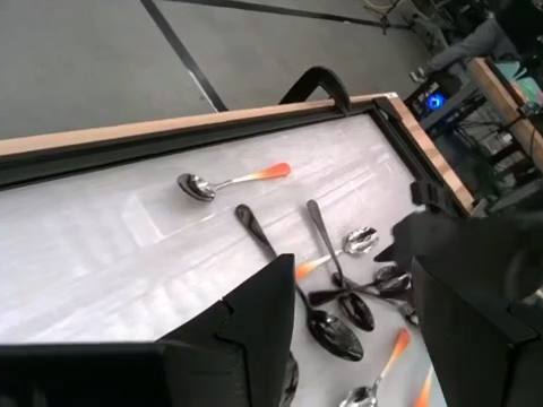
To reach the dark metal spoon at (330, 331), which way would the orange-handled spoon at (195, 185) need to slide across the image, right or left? Right
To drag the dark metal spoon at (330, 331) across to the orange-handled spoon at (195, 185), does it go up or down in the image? Up
